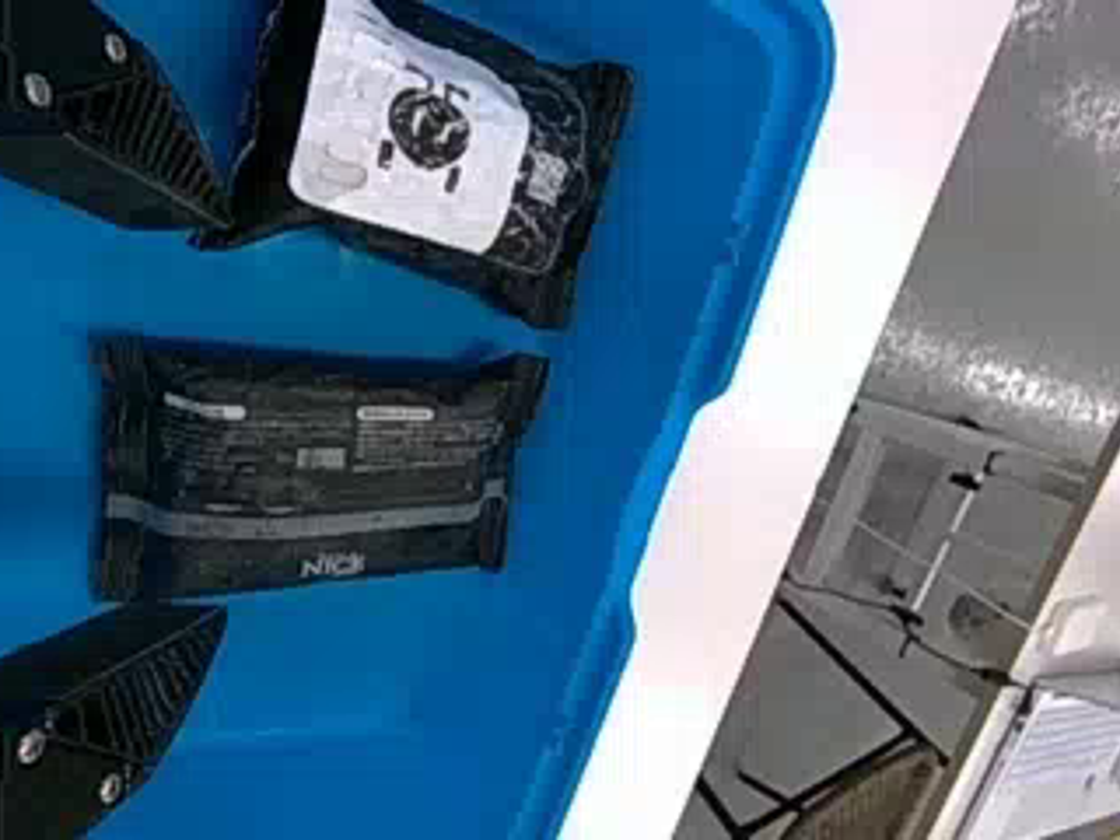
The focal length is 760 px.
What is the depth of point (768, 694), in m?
1.931
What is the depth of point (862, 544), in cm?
190.4
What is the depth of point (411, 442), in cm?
25.6
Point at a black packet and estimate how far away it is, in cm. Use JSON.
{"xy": [439, 152], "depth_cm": 19.8}
